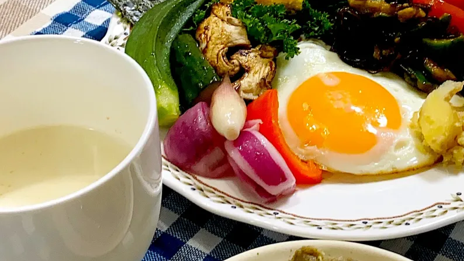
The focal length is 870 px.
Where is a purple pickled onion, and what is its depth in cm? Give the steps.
Pixel: (196, 144)
Endpoints: (182, 114), (213, 177)
Size in pixels = √((213 − 182)² + (177 − 114)²) = 70 px
Physical size ≈ 2.9 cm
Distance = focal length × physical size ÷ size in pixels = 870 × 2.9 ÷ 70 = 36.0 cm
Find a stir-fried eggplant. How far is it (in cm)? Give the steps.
Pixel: (398, 37)
Endpoints: (340, 10), (463, 66)
Size in pixels = √((463 − 340)² + (66 − 10)²) = 135 px
Physical size ≈ 6.7 cm
Distance = focal length × physical size ÷ size in pixels = 870 × 6.7 ÷ 135 = 43.2 cm
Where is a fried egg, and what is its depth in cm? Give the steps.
Pixel: (348, 114)
Endpoints: (276, 74), (433, 162)
Size in pixels = √((433 − 276)² + (162 − 74)²) = 180 px
Physical size ≈ 8.4 cm
Distance = focal length × physical size ÷ size in pixels = 870 × 8.4 ÷ 180 = 40.6 cm
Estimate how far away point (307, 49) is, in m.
0.434
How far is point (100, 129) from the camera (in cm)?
30.9
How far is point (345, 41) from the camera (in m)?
0.434
